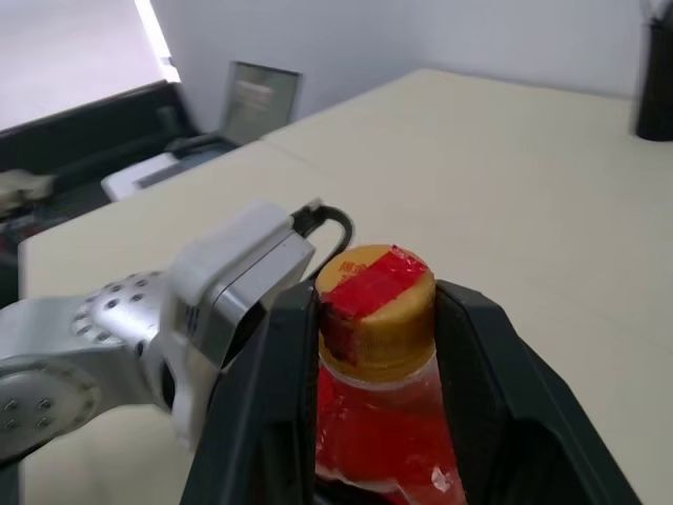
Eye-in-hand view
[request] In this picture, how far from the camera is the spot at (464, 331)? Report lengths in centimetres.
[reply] 7.6 cm.
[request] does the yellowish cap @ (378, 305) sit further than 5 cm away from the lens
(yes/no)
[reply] Yes.
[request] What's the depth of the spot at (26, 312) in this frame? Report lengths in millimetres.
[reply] 194 mm.
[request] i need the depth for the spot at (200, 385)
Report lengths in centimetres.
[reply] 16.2 cm.
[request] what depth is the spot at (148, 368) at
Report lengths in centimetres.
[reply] 18.2 cm.
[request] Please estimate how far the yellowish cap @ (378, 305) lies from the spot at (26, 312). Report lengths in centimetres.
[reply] 18.6 cm.
